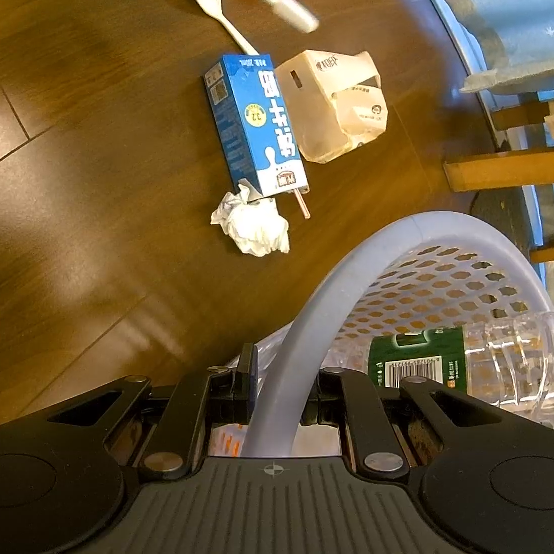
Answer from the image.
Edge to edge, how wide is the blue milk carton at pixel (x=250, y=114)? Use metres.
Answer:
Approximately 0.058 metres
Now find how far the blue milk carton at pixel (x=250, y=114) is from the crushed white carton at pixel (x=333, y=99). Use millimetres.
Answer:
Approximately 80 millimetres
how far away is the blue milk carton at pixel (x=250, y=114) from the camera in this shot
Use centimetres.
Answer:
Approximately 27.0 centimetres
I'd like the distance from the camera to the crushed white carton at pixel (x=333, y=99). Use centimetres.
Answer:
Approximately 29.8 centimetres
